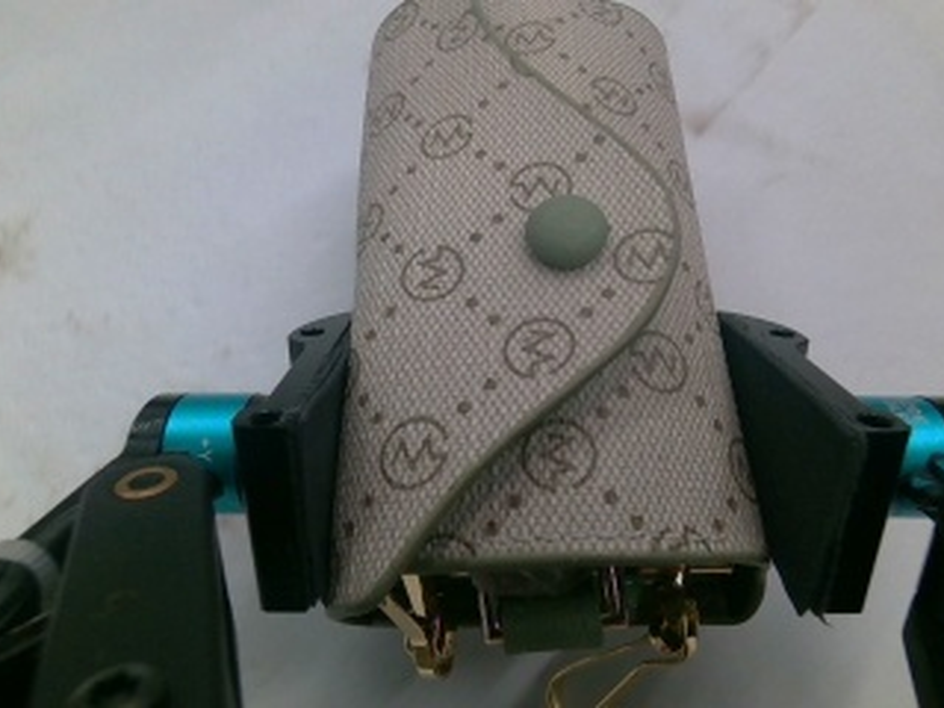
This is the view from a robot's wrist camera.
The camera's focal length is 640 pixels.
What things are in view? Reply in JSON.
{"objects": ["patterned pouch", "round green snap", "gold-coloured metal hardware", "black gripper jaws", "blue-teal gripper joints", "whitish surface"]}
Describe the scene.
A black gripper with blue-teal joints holds a patterned greyish-beige pouch between its two jaws. The pouch has a curved flap with green edging and a round green snap, and gold-coloured metal hardware shows at its lower end. The background is a plain whitish surface with a few faint marks.
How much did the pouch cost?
I can't tell the pouch's price from a photo.
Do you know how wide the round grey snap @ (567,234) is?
0.4 in.
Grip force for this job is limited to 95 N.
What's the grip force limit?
The grip force limit is 95 N.
